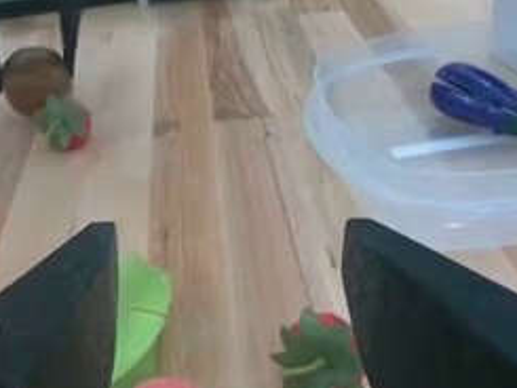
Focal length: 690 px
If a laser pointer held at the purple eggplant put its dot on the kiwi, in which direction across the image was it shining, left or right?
left
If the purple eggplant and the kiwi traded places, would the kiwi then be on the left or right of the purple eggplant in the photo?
right
